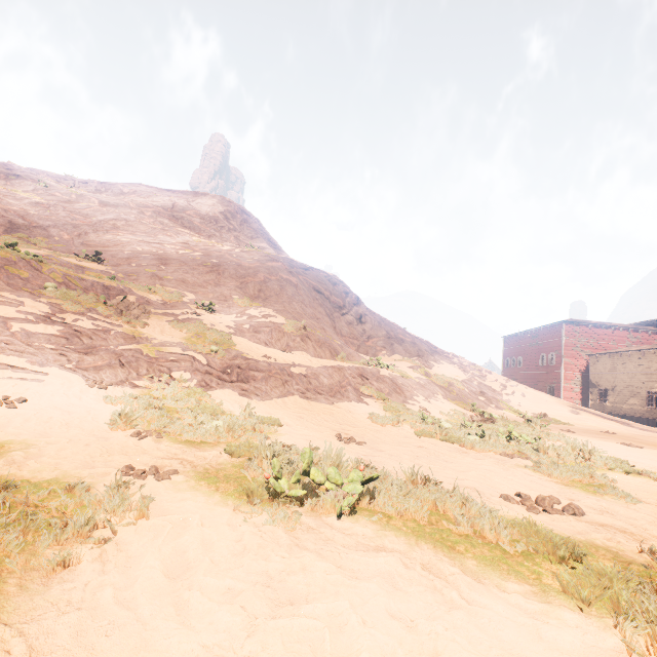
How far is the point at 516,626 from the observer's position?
185cm

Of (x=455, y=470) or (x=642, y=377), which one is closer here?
(x=455, y=470)

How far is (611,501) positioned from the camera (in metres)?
4.55

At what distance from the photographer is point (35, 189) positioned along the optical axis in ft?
80.1

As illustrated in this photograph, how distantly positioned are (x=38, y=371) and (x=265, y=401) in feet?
15.4

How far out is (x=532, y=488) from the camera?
474cm

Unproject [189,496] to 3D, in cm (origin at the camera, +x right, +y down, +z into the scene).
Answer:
(-127, 153, 300)

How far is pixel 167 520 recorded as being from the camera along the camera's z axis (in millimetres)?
2547

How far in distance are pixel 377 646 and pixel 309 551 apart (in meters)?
0.84

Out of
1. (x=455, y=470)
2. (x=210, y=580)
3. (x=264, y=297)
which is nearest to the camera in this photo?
(x=210, y=580)

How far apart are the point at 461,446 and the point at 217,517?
20.8 ft

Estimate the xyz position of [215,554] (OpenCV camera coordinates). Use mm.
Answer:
(-741, 1478, 2145)

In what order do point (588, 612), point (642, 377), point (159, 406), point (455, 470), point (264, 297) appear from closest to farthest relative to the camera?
point (588, 612)
point (455, 470)
point (159, 406)
point (264, 297)
point (642, 377)

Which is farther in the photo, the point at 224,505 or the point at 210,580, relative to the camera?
the point at 224,505

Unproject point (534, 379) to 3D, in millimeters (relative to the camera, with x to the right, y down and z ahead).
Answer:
(28156, 6951, 44938)

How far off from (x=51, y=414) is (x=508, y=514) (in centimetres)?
647

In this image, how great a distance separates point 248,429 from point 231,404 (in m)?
2.30

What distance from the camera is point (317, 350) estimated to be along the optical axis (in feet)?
48.5

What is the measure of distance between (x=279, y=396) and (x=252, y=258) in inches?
599

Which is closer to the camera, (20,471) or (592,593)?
(592,593)

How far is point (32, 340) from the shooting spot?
719 centimetres

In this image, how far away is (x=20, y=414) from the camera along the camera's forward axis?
16.0ft

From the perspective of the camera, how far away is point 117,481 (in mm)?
2990
